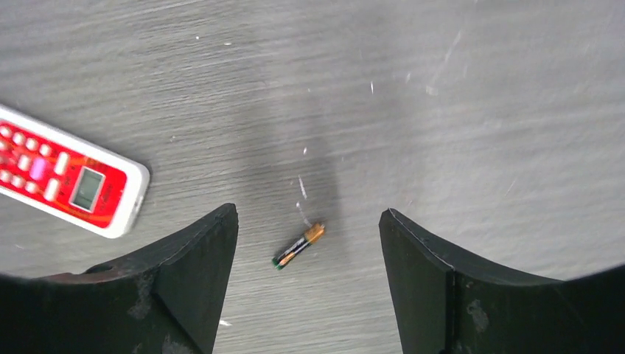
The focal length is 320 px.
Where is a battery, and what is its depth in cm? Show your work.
Pixel: (311, 236)
Opposite edges: (275, 265), (323, 225)
Apparent span = sqrt((323 - 275)^2 + (265 - 225)^2) = 62 px
True span: about 4.5 cm
Depth = focal length * true span / apparent span = 320 * 4.5 / 62 = 23.2 cm
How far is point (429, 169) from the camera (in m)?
0.22
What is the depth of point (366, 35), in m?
0.22
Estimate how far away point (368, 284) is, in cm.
22.7
